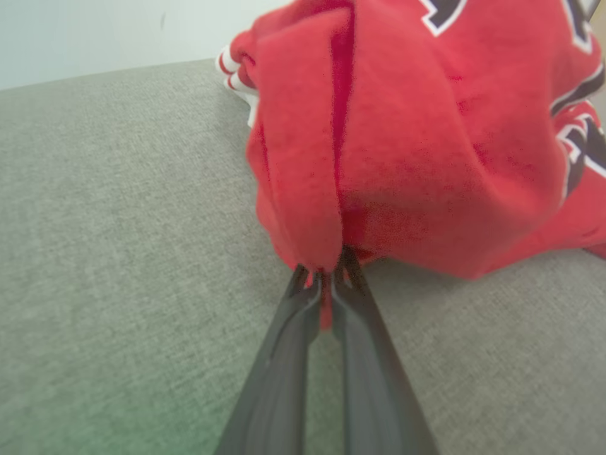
Which is at less depth: the point at [551, 371] or the point at [323, 115]?
A) the point at [551, 371] B) the point at [323, 115]
B) the point at [323, 115]
Which is at less depth: the point at [29, 66] or the garment located at [422, 145]?
A) the point at [29, 66] B) the garment located at [422, 145]
B) the garment located at [422, 145]
The point at [499, 387] is how far from the camera?
A) 2.5 cm B) 18.4 cm C) 4.8 cm D) 9.4 cm
D) 9.4 cm
Estimate the distance between the camera and the point at [93, 279].
A) 6.3 cm B) 10.5 cm
B) 10.5 cm
does the point at [565, 232] exceed 20 cm in distance from the camera
A) No B) Yes
A) No
the depth at the point at [35, 293]?
A) 10.0 cm B) 7.1 cm C) 14.0 cm
A) 10.0 cm
